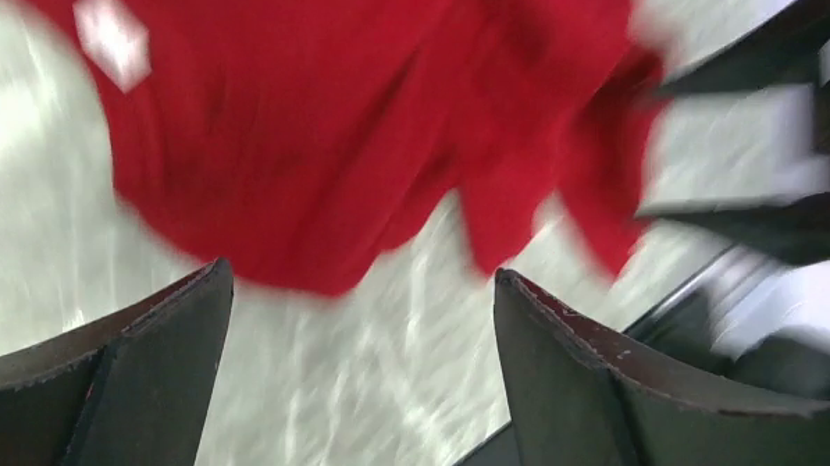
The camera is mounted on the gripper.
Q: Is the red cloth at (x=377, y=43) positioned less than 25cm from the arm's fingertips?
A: yes
